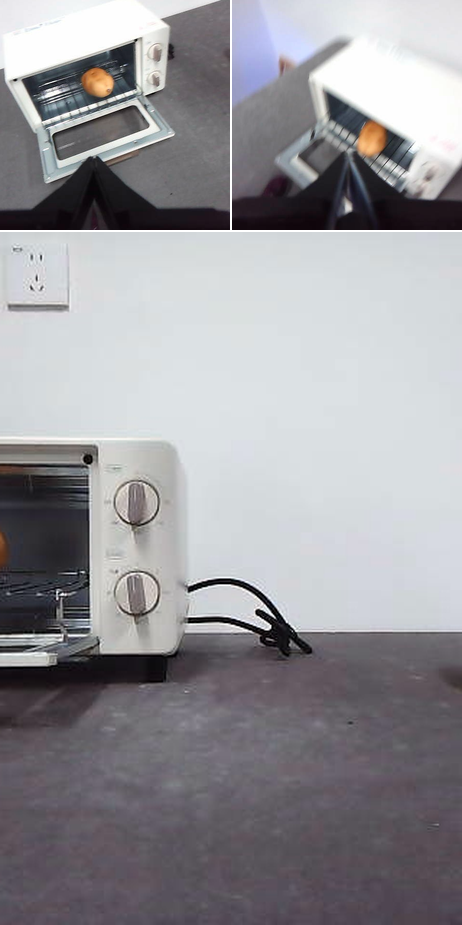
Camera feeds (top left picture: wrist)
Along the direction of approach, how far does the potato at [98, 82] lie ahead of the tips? 0.425 metres.
